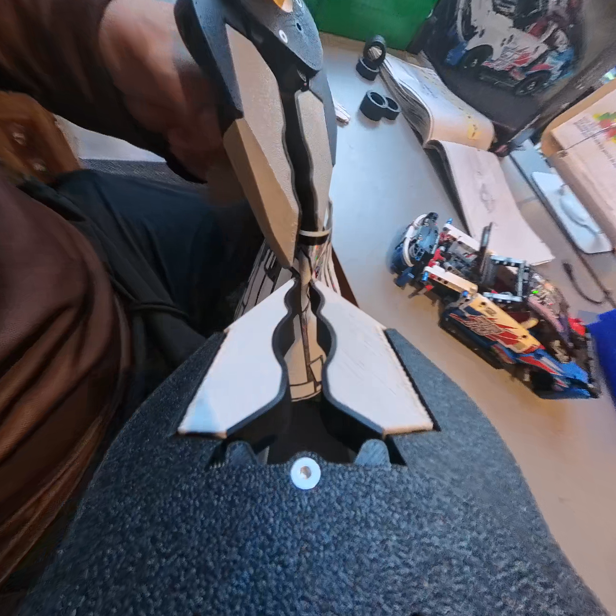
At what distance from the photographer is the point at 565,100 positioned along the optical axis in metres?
0.473

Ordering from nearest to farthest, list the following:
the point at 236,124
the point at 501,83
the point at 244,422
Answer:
the point at 244,422 → the point at 236,124 → the point at 501,83

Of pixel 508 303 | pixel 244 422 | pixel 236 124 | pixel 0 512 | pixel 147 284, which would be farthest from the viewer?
pixel 147 284

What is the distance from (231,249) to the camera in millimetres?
410

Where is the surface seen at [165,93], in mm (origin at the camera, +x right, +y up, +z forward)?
(-82, 124, 149)

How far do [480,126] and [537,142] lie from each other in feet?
1.297

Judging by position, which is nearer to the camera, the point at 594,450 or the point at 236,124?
the point at 236,124

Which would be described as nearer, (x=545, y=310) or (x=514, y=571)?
(x=514, y=571)

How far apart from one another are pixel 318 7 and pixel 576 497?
81.0cm

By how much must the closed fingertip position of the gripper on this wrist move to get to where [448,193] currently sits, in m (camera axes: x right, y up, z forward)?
(0.239, 0.180, 0.288)

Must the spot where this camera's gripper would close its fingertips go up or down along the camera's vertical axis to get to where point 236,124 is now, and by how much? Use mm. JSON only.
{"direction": "up", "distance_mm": 62}

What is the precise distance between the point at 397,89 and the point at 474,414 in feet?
2.038

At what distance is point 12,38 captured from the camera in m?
0.176

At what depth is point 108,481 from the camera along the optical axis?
0.054 metres

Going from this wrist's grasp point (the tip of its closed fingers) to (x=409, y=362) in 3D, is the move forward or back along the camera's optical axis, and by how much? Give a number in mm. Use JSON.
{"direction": "back", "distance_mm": 70}

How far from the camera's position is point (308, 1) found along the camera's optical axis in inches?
17.69

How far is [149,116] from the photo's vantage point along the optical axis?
0.178 meters

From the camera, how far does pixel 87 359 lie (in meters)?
0.200

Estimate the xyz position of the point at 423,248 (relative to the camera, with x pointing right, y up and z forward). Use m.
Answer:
(0.133, 0.068, 0.298)

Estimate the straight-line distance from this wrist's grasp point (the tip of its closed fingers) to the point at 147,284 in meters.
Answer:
0.250

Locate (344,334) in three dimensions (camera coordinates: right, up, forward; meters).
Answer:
(0.013, -0.010, 0.095)

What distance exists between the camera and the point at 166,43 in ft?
0.450

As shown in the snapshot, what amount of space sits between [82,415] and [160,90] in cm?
23.5

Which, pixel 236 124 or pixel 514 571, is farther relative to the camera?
pixel 236 124

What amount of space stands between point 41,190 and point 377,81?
57.1 cm

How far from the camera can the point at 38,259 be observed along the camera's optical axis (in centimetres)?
18.2

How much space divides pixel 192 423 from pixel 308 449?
208 mm
